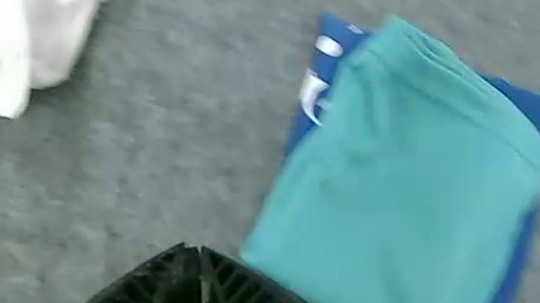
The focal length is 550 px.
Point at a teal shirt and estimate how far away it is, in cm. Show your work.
Position in the image: (390, 220)
Edges: (309, 135), (511, 252)
Apparent size = sqrt((511 - 309)^2 + (252 - 135)^2) = 233 px
Actual size: about 14.3 cm
Depth = focal length * actual size / apparent size = 550 * 14.3 / 233 = 33.8 cm
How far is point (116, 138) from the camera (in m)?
0.301
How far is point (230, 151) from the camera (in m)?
0.322
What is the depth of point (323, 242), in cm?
30.5
